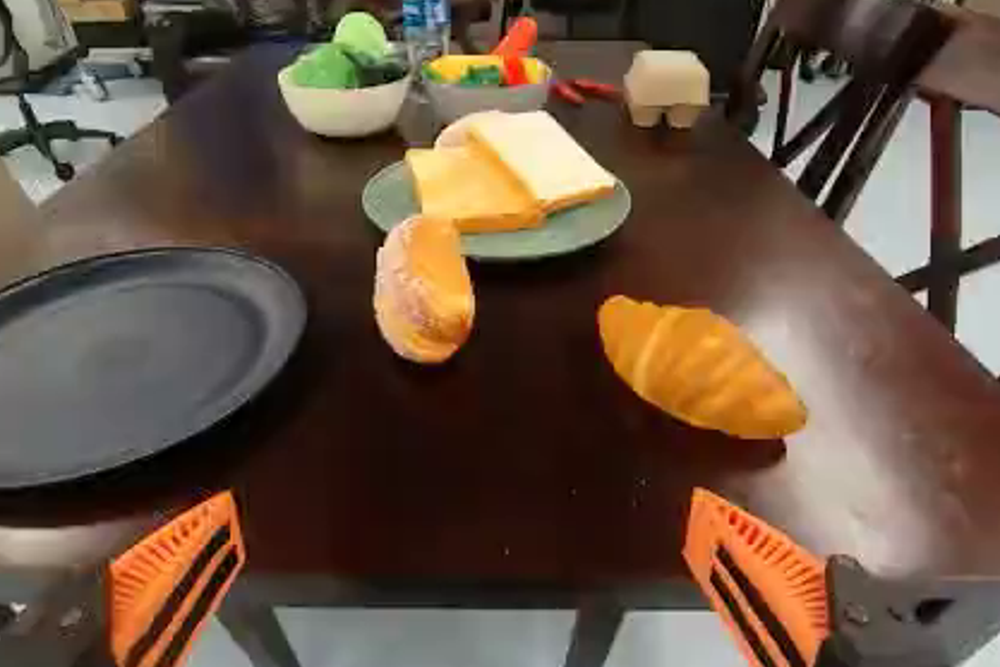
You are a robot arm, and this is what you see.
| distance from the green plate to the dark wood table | 0.29 m |
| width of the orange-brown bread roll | 0.06 m |
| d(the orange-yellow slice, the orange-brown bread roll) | 0.21 m |
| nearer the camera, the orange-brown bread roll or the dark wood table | the dark wood table |
